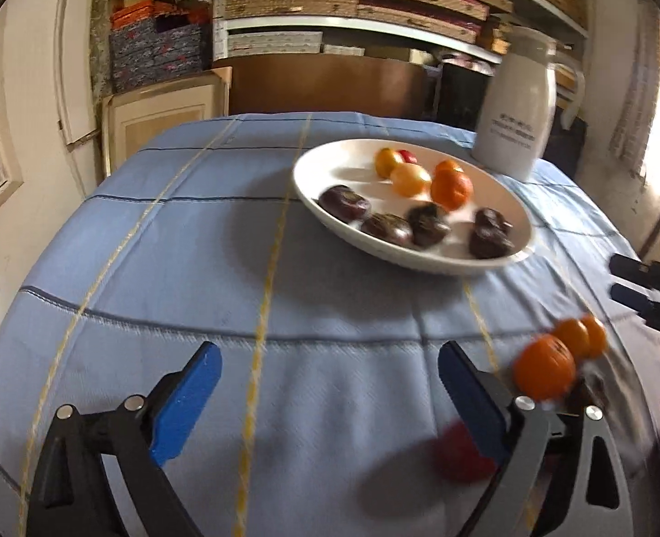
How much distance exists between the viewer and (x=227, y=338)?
0.548 feet

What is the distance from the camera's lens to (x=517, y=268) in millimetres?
236

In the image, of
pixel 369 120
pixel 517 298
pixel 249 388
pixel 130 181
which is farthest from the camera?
pixel 369 120

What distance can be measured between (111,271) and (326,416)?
0.215m

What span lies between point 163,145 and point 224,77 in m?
0.719

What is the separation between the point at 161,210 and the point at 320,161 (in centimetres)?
18.8

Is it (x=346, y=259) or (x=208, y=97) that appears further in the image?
(x=208, y=97)

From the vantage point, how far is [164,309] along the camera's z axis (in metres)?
0.177

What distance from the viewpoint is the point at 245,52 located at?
0.886 metres

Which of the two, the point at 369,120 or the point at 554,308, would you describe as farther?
the point at 369,120

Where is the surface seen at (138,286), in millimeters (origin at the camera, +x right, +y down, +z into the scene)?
(-154, 14, 189)

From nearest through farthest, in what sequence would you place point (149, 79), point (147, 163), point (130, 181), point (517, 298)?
point (517, 298) < point (130, 181) < point (147, 163) < point (149, 79)

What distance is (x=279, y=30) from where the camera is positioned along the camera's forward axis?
84.0cm

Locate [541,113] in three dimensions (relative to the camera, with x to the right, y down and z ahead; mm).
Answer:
(371, -273, 331)

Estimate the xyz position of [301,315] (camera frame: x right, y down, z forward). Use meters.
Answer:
(-0.019, 0.031, 0.186)

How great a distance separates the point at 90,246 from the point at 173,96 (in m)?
1.042

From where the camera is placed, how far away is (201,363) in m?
0.092

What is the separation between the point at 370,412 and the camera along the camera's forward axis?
139mm

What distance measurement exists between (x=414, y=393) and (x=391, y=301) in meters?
0.071

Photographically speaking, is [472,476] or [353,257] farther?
[353,257]

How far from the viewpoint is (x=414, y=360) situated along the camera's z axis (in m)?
0.165

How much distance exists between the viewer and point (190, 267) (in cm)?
20.9

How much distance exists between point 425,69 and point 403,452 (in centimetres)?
130.9
